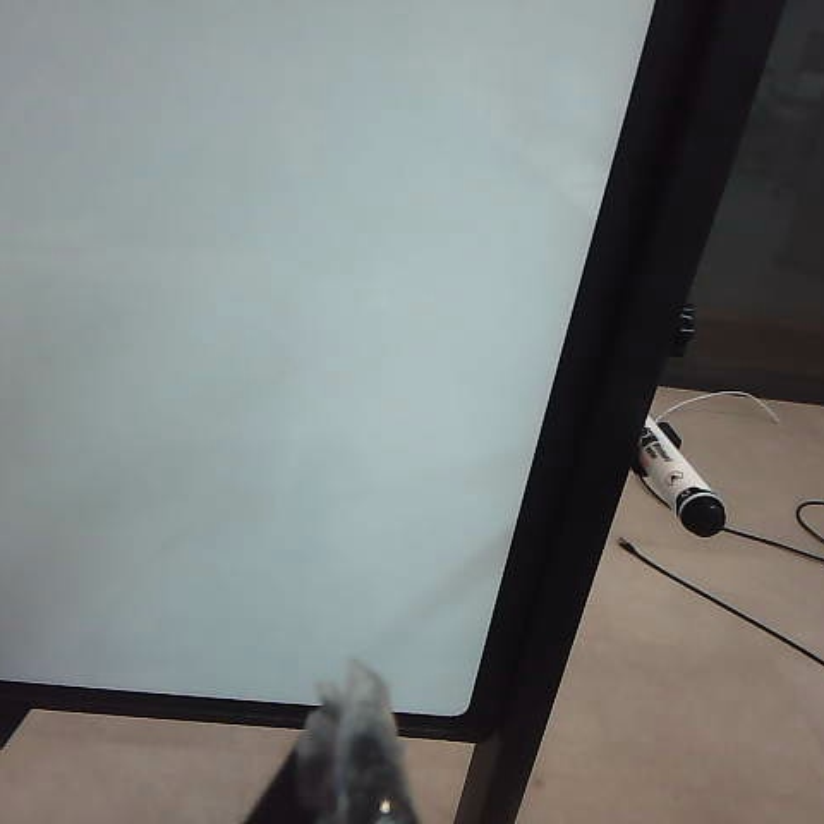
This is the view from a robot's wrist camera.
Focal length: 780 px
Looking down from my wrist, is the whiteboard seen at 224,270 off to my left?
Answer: yes
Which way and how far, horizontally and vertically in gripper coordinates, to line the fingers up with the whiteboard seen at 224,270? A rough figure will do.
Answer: left by 0.07 m / down by 0.02 m
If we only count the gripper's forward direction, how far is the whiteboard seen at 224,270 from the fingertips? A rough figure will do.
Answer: 0.20 m
